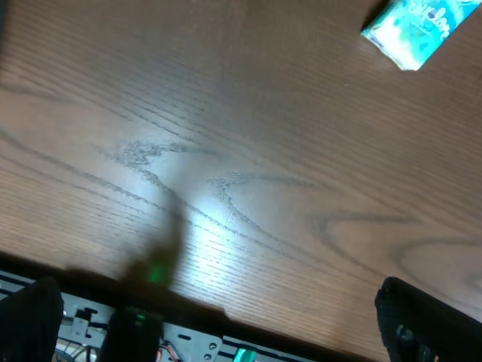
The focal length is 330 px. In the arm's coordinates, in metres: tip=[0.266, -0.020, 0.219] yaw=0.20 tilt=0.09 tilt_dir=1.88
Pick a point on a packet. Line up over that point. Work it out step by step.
Packet: at (416, 23)
Going straight down, the gripper lands at: (218, 129)
Offset right in the image ≈ 0.149 m
Offset up in the image ≈ 0.091 m
Image right, in the arm's axes = (cos(yaw), sin(yaw)) = (cos(0.20), sin(0.20)) = (0.980, 0.199)
Image up, in the arm's axes = (-sin(yaw), cos(yaw)) = (-0.199, 0.980)
Move = offset right · image right + offset up · image up = 0.149 · (0.980, 0.199) + 0.091 · (-0.199, 0.980) = (0.128, 0.119) m
New position = tip + move = (0.266, -0.020) + (0.128, 0.119) = (0.394, 0.099) m
Length of the move = √(0.128² + 0.119²) = 0.175 m
Already lined up (within 0.02 m)? 0.175 ≥ 0.02, so no
